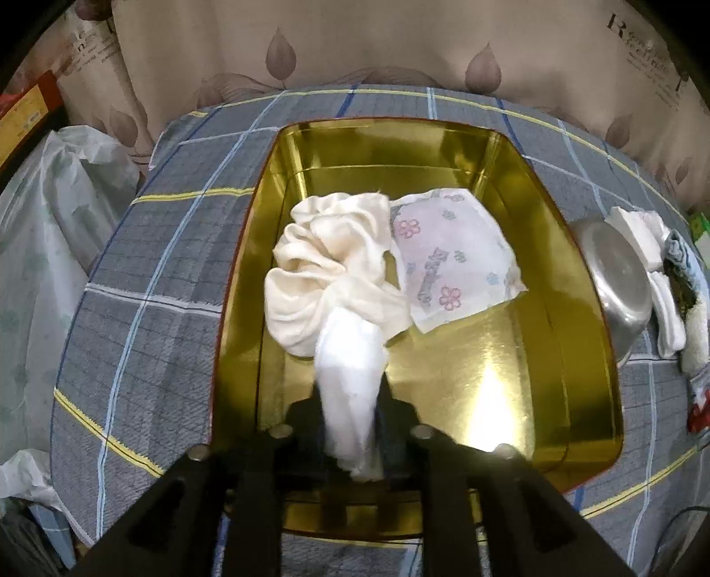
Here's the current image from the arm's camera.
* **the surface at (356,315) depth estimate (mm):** 115
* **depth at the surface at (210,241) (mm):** 182
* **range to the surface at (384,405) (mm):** 95
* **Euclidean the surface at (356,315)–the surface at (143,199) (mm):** 279
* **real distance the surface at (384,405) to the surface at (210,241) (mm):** 169
